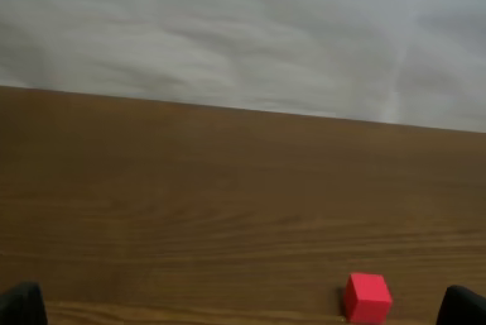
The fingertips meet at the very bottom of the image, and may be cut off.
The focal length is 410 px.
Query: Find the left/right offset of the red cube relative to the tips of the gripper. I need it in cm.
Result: right: 9.1 centimeters
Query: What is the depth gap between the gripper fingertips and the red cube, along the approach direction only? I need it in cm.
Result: 15.7 centimeters
